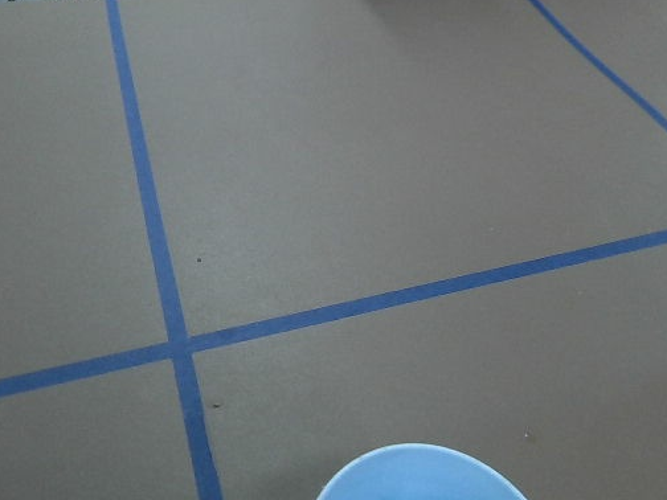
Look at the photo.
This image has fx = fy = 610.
Range to the spot at x=519, y=187? Give it in centimetres. -> 42.8
What's the range from the camera to the spot at x=339, y=171? Give it in centimetres. -> 42.2
Estimate the distance between the camera and the spot at x=274, y=218. Give it in centimetres. -> 38.5
I need to know which is nearer the camera, the spot at x=518, y=425 or the spot at x=489, y=58. -> spot at x=518, y=425
At what distance from the camera does the spot at x=236, y=138 appear? Give it in centimetres. -> 43.7
Estimate depth: the spot at x=524, y=314. Give it in centimetres. -> 35.1
Find the real distance, not the image one, between the spot at x=518, y=425 and the spot at x=519, y=187. Give it in centimetres. -> 18.4
Tell me the distance between the spot at x=339, y=171 and the spot at x=236, y=138. Give it in centimetres. -> 8.0
